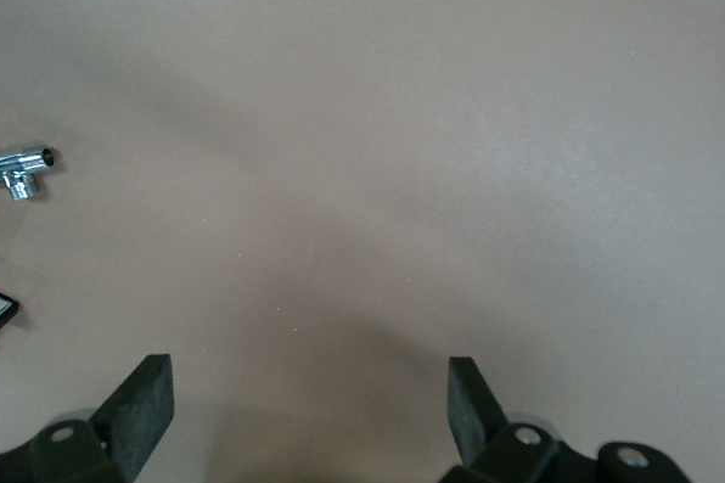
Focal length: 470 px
axial distance tip to the chrome fitting @ (15, 170) - 201 millimeters
